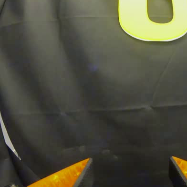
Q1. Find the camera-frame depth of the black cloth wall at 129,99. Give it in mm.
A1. It's 536 millimeters away.

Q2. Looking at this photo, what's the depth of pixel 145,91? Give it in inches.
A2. The camera is 20.7 inches from pixel 145,91.

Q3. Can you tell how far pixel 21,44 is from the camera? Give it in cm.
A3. 50.8 centimeters, roughly.

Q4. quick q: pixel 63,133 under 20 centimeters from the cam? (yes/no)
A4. No.

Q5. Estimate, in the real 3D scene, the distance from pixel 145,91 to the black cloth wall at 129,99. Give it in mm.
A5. Estimated: 65 millimeters.

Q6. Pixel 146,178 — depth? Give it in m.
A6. That's 0.578 meters.

